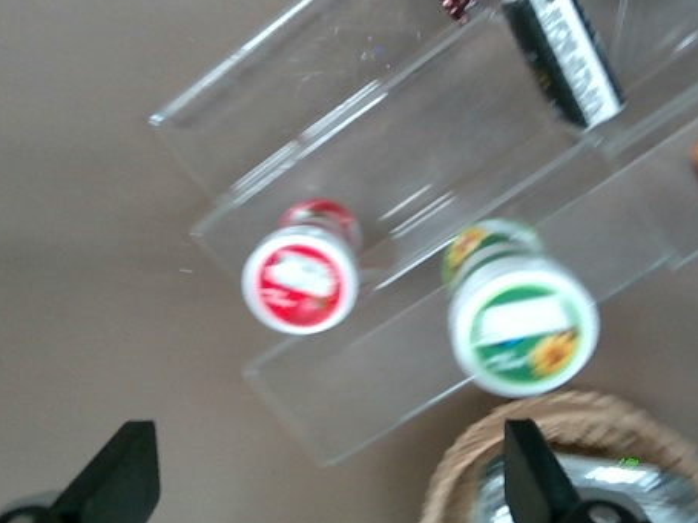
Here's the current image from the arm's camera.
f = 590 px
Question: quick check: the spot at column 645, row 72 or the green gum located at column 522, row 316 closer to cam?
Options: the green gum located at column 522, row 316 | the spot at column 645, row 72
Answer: the green gum located at column 522, row 316

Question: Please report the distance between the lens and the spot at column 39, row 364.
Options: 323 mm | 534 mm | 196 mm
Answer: 534 mm

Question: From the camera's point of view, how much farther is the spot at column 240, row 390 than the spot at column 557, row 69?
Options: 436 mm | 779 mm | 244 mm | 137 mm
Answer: 244 mm

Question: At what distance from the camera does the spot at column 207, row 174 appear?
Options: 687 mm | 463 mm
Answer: 463 mm

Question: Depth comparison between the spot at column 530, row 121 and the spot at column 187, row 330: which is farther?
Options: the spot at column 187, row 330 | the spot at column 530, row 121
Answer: the spot at column 187, row 330

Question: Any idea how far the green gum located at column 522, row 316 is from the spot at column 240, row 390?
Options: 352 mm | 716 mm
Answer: 352 mm

